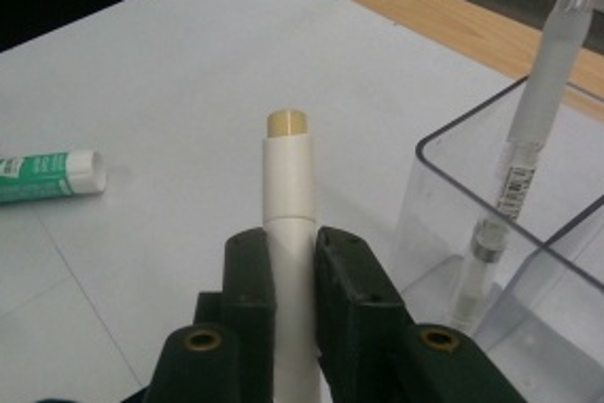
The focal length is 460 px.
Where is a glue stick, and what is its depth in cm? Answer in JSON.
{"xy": [66, 172], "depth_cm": 25.5}
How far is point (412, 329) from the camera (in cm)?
7.3
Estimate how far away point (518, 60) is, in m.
0.346
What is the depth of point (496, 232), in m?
0.121
